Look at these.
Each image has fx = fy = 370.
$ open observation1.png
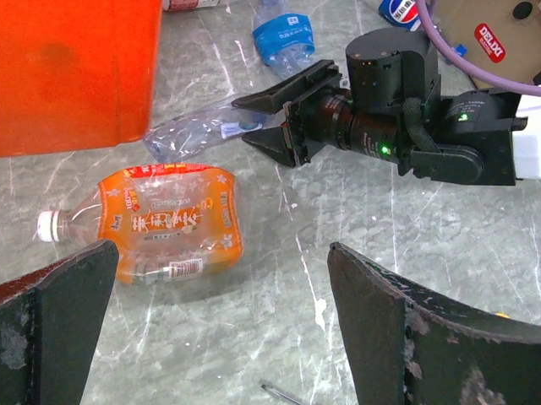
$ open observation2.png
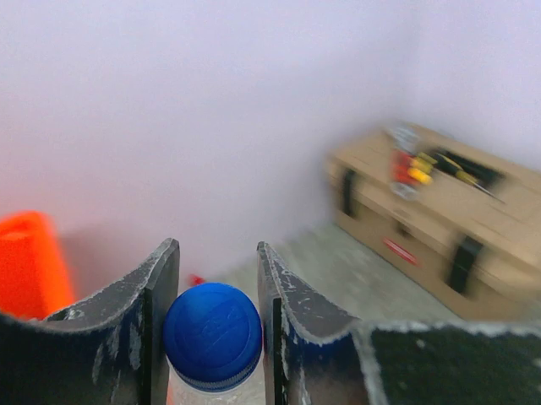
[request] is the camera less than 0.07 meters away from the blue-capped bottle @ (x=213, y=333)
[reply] no
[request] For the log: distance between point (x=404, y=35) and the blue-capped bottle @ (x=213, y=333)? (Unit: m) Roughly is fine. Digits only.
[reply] 0.85
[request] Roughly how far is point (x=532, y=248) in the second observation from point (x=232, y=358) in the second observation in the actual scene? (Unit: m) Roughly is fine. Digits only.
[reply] 0.58
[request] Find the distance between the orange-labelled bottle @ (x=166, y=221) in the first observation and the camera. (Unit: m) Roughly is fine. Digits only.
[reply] 0.36
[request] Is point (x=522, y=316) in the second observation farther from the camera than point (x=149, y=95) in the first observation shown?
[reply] yes
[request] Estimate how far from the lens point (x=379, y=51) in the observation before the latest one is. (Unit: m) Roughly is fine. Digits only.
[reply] 0.30
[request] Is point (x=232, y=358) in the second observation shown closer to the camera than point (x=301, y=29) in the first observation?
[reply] yes
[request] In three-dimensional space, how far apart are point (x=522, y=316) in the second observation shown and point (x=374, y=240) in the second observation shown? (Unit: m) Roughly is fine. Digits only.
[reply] 0.28
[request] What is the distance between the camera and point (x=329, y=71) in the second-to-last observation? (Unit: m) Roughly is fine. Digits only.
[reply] 0.42
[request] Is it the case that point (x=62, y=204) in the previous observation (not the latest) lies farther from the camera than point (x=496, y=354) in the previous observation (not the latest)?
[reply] yes
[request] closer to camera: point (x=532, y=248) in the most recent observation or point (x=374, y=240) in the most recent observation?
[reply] point (x=532, y=248) in the most recent observation
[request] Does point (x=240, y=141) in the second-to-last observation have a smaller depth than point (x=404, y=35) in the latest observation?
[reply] yes
